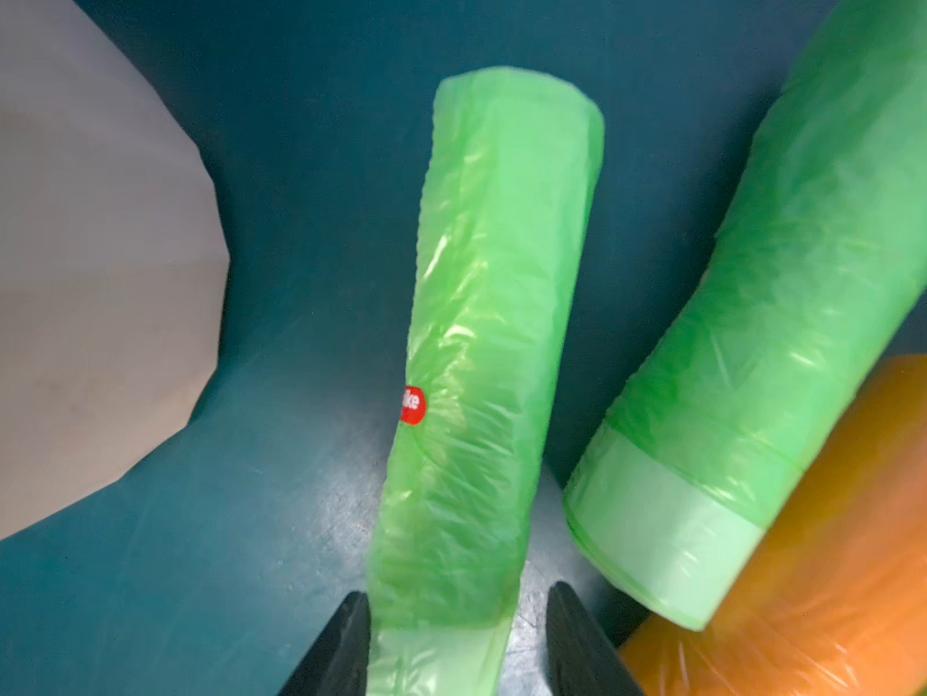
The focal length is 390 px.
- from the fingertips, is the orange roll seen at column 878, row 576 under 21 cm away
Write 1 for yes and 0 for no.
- 1
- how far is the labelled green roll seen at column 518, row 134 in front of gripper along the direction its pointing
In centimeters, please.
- 3.7 cm
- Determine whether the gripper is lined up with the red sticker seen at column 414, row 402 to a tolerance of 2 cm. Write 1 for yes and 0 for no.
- 0
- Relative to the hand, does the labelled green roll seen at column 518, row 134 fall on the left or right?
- right
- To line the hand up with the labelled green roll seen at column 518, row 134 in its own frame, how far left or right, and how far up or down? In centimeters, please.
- 1.5 cm to the right, 9.3 cm up
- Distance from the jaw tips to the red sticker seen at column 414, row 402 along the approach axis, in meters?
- 0.020 m
